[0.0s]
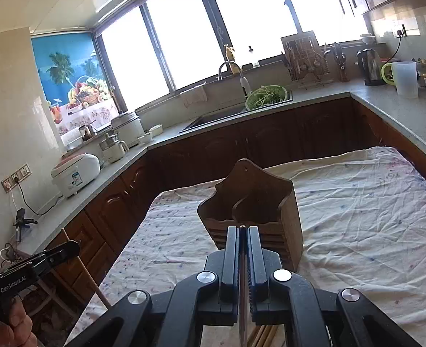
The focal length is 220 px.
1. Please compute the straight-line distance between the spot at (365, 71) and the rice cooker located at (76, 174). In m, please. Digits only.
1.9
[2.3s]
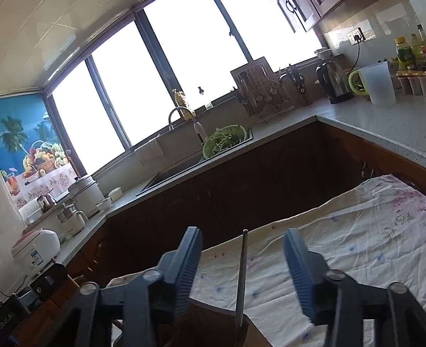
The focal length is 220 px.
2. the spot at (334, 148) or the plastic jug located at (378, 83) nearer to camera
plastic jug located at (378, 83)
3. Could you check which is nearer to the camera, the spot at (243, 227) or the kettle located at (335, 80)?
kettle located at (335, 80)
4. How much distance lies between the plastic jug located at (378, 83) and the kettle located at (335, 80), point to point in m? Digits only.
0.4
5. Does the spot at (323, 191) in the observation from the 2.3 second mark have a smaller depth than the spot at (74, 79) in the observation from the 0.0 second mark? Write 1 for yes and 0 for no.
1
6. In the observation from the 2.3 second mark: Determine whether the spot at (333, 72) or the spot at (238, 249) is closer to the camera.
spot at (238, 249)
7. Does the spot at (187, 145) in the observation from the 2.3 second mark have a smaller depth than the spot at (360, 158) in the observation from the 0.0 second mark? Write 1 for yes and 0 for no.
0
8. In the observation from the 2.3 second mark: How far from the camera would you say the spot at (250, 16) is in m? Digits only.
1.5
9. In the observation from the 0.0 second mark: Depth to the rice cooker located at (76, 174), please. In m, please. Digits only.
1.2
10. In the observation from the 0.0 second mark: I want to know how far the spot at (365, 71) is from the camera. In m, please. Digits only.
1.0
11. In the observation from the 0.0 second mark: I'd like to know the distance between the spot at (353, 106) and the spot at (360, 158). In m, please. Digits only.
0.7
